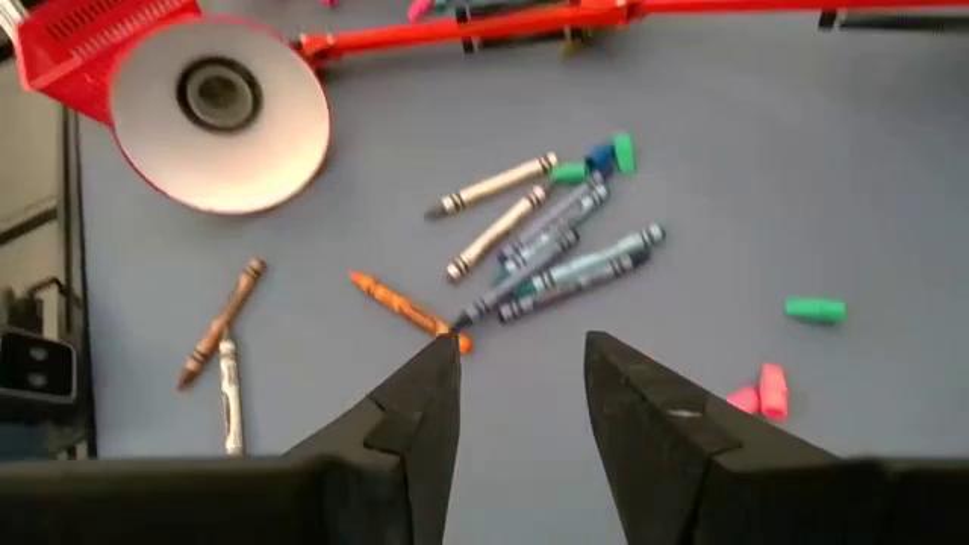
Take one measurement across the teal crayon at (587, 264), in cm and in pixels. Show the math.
Physical size ≈ 8.7 cm
Endpoints: (518, 294), (663, 232)
Size in pixels = √((663 − 518)² + (294 − 232)²) = 158 px
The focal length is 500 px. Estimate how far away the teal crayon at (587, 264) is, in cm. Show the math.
Depth = focal length × physical size / size in pixels = 500 × 8.7 / 158 = 27.5 cm
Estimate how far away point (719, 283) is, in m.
0.261
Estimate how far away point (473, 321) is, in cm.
27.5
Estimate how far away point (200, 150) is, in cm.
34.0
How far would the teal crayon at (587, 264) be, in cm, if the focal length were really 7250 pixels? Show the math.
Depth = focal length × physical size / size in pixels = 7250 × 8.7 / 158 = 399.2 cm
